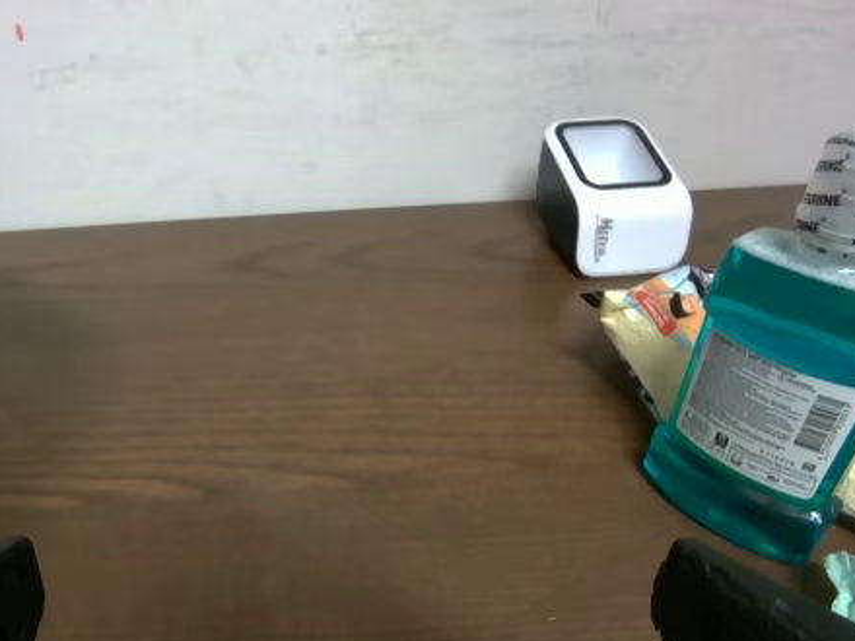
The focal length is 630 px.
the bottle near x=824, y=319 left/right of gripper = Right
the bottle near x=824, y=319 ahead of fingertips along the tool axis = 13 centimetres
